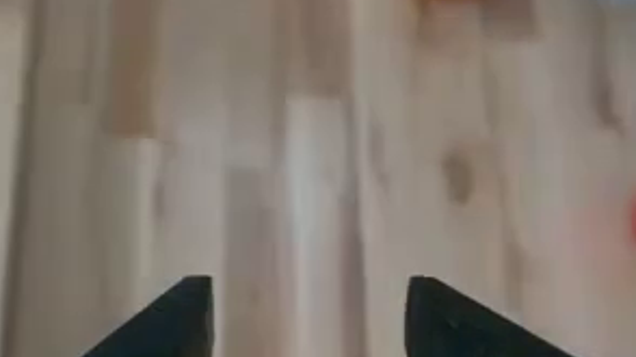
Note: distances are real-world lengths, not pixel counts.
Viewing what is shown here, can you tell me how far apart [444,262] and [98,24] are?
27.5cm

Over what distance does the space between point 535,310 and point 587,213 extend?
7.5cm

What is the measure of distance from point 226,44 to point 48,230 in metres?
0.168

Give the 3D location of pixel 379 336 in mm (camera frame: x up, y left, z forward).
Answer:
(-95, -36, 425)

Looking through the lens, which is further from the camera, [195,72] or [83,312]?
[195,72]

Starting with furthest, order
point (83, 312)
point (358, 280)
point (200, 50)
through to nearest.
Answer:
point (200, 50) > point (358, 280) > point (83, 312)

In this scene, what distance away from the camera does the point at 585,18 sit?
51.2cm

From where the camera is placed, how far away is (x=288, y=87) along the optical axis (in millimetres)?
466

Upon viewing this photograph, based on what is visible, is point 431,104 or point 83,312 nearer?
point 83,312

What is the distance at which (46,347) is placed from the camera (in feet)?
1.296

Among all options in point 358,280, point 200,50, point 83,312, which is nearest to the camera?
point 83,312

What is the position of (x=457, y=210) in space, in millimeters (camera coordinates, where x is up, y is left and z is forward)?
(-21, -87, 455)

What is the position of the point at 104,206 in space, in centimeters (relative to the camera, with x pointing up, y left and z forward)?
(-1.8, 13.3, 42.5)

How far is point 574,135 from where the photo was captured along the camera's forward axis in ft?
1.585

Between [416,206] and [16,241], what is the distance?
0.249 meters

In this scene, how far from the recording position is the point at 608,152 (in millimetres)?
482

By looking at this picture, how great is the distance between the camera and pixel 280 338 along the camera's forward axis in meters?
0.416

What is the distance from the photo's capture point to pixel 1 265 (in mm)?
362

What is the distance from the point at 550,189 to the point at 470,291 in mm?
89

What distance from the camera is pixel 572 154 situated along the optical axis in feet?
1.569

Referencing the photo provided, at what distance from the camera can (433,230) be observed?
45.0 centimetres

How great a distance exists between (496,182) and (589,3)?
0.517 ft

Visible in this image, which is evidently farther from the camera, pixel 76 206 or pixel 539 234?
pixel 539 234
